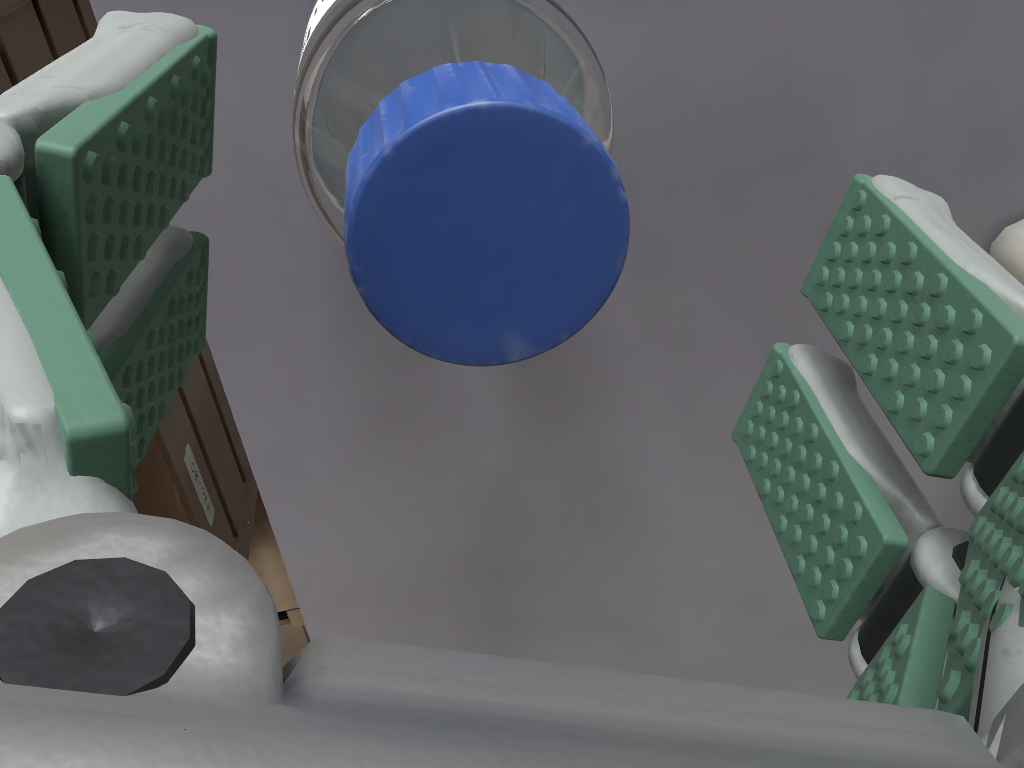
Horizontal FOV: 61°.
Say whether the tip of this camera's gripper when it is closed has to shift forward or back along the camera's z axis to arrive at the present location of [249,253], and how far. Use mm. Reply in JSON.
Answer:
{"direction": "forward", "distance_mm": 157}

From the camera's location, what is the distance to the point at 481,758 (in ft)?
0.118

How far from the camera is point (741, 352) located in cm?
33.8

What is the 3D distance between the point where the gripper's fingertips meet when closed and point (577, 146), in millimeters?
27

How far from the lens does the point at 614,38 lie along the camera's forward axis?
267 mm

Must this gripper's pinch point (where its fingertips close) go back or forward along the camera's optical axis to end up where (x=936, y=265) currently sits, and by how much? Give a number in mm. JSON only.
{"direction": "back", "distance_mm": 21}

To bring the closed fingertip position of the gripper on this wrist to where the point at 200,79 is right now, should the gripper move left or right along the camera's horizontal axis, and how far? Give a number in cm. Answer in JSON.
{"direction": "left", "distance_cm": 4.0}

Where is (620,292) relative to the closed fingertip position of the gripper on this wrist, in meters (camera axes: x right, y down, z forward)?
(0.039, -0.019, 0.187)

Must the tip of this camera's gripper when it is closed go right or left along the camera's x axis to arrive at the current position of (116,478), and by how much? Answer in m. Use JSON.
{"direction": "left", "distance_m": 0.024}

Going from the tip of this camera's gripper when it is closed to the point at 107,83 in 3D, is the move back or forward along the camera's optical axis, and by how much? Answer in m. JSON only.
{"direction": "back", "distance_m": 0.039}

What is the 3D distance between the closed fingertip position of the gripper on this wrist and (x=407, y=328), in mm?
28

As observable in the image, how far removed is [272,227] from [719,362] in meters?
0.173

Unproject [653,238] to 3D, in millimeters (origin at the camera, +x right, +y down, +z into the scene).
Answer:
(49, -51, 306)

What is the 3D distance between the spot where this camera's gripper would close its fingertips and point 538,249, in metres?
0.019

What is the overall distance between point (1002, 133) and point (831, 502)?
247 mm

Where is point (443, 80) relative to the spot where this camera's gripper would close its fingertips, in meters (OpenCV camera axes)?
(-0.012, -0.036, 0.014)

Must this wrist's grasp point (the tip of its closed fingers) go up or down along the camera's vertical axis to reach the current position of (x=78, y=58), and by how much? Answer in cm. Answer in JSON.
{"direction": "up", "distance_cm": 2.1}

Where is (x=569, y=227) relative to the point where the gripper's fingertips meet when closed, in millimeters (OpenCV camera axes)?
(9, -12, 16)

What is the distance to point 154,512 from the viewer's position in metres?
0.657

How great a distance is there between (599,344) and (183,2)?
0.175 m
